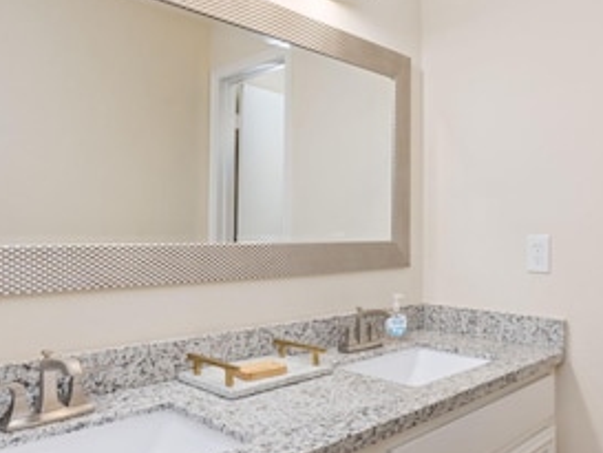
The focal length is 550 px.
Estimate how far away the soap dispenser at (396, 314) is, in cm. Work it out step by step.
Opposite edges: (397, 293), (397, 339)
True size: about 15.5 cm
Size in the image = 339 - 293 = 46 px
Distance from the camera = focal length * true size / size in the image = 550 * 15.5 / 46 = 185.3 cm
